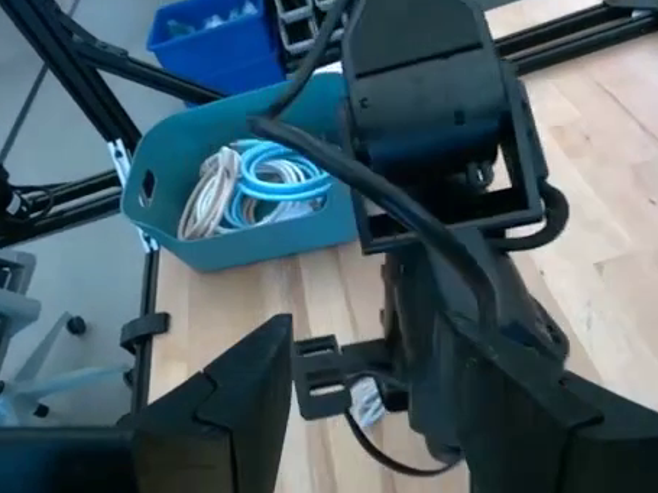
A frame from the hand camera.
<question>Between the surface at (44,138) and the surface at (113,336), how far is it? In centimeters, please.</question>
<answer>175.3 cm</answer>
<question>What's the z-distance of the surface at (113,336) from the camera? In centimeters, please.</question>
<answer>168.0 cm</answer>
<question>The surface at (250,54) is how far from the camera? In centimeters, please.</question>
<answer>214.0 cm</answer>
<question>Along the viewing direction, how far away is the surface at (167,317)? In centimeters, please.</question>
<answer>54.5 cm</answer>
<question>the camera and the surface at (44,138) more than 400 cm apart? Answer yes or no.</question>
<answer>No</answer>
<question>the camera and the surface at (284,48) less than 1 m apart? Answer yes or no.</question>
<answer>No</answer>
